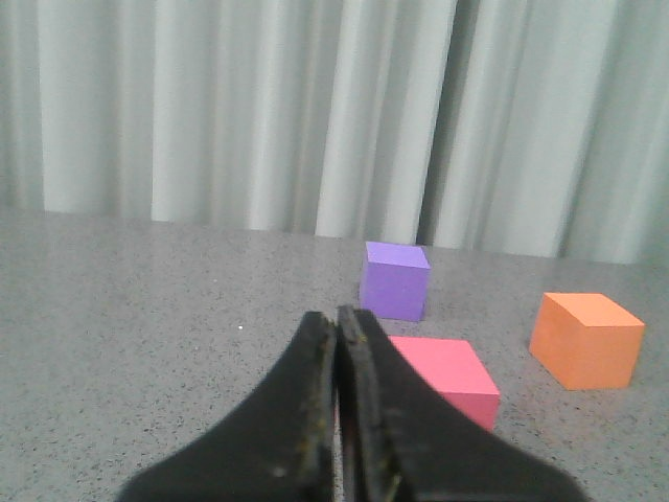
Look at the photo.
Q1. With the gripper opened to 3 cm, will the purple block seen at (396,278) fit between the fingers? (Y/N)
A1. N

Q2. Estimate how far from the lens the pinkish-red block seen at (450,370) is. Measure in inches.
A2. Approximately 12.8 in

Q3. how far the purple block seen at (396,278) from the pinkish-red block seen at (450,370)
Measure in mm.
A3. Approximately 179 mm

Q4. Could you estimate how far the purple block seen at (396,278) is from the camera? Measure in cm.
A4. Approximately 49.9 cm

